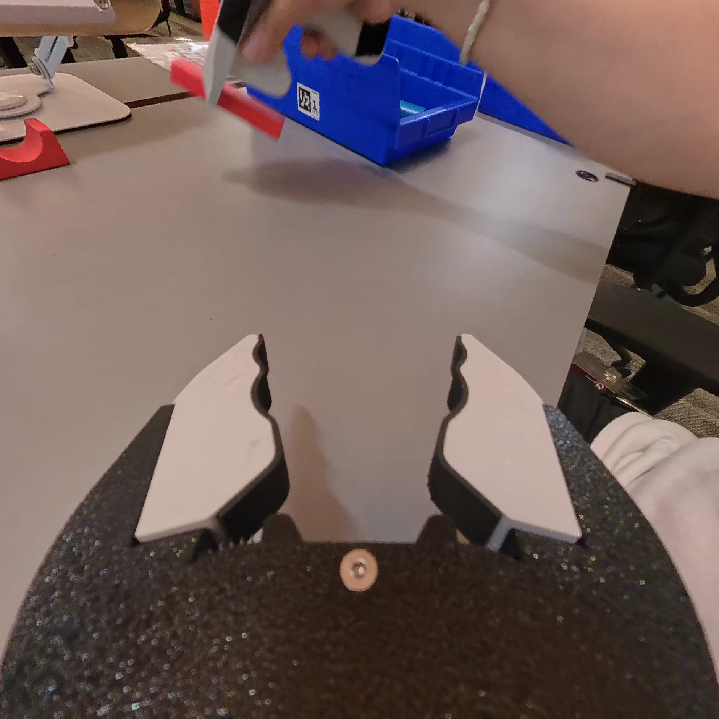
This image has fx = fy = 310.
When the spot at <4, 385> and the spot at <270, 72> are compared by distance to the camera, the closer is the spot at <4, 385>.
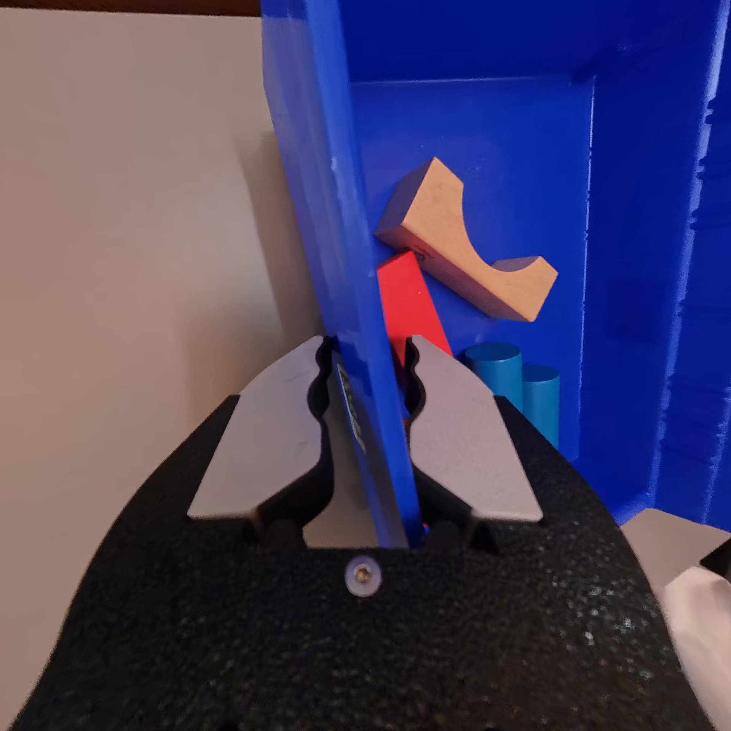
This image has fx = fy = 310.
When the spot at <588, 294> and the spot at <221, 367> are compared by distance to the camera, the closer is the spot at <221, 367>.
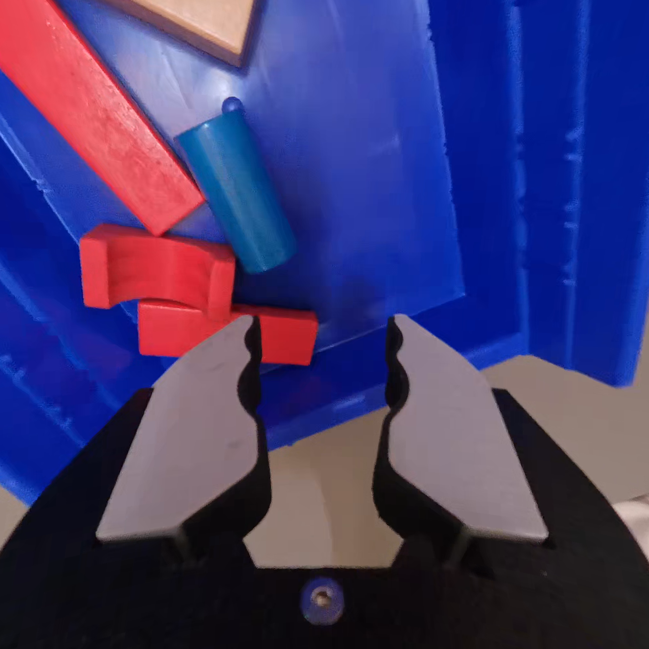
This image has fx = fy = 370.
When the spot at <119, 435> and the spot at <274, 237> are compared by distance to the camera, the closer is the spot at <119, 435>.
